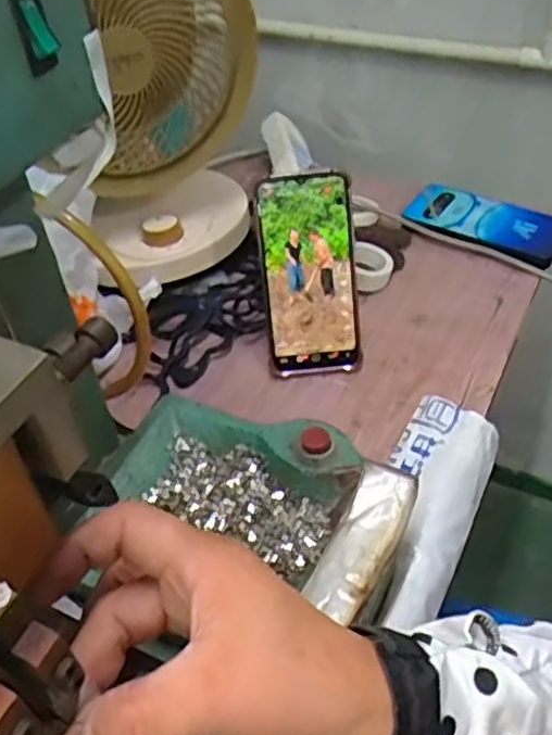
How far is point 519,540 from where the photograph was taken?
4.749 feet

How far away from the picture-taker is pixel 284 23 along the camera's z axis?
101.1cm

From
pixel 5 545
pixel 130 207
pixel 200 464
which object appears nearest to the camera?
pixel 5 545

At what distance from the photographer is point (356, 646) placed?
0.252m

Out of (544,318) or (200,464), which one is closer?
(200,464)

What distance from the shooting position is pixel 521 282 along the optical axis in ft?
2.333

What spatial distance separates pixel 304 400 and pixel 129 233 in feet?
0.781

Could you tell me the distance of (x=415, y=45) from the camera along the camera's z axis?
95.0cm

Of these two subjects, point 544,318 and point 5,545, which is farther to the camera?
point 544,318

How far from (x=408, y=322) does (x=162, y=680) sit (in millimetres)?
495

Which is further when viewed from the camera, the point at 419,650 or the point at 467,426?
the point at 467,426

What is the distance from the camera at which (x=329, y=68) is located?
3.343ft

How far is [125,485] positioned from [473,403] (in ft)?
0.967

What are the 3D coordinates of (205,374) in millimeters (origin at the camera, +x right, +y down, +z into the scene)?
(-61, 6, 633)

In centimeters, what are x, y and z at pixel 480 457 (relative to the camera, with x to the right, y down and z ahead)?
(15.7, 6.9, 55.6)

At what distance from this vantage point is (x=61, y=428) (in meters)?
0.213

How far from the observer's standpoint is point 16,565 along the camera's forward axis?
0.700 feet

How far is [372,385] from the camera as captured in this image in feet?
2.013

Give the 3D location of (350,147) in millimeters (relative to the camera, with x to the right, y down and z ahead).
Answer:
(110, -327, 1073)

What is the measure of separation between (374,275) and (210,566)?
1.630 feet

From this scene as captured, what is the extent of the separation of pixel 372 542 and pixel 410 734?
7.58 inches

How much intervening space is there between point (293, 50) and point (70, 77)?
0.812 metres

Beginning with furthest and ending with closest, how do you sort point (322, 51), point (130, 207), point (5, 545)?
point (322, 51) > point (130, 207) > point (5, 545)
